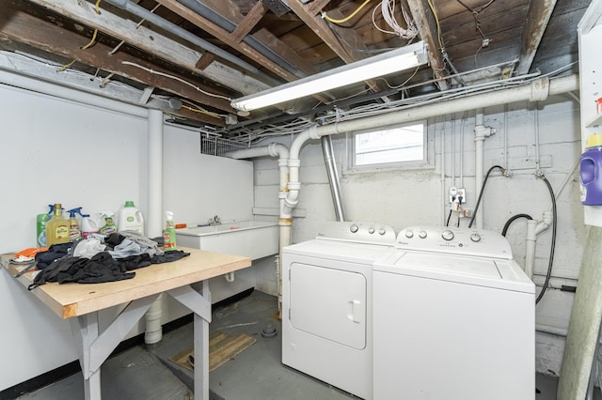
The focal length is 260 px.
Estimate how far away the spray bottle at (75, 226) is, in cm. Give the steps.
Edge pixels: (74, 208), (76, 240)
True size: about 23.7 cm
Size in pixels = sqrt((76 - 74)^2 + (240 - 208)^2) = 32 px
Distance = focal length * true size / size in pixels = 260 * 23.7 / 32 = 192.6 cm
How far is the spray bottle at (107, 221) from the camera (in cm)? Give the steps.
Edge pixels: (106, 211), (106, 234)
True size: about 18.7 cm
Size in pixels = 234 - 211 = 23 px
Distance = focal length * true size / size in pixels = 260 * 18.7 / 23 = 211.4 cm
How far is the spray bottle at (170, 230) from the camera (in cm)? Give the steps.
Edge pixels: (168, 211), (170, 250)
True size: about 29.2 cm
Size in pixels = sqrt((170 - 168)^2 + (250 - 211)^2) = 39 px
Distance = focal length * true size / size in pixels = 260 * 29.2 / 39 = 194.7 cm
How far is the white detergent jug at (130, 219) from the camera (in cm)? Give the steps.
Edge pixels: (130, 200), (130, 231)
True size: about 26.8 cm
Size in pixels = 231 - 200 = 31 px
Distance = focal length * true size / size in pixels = 260 * 26.8 / 31 = 224.8 cm
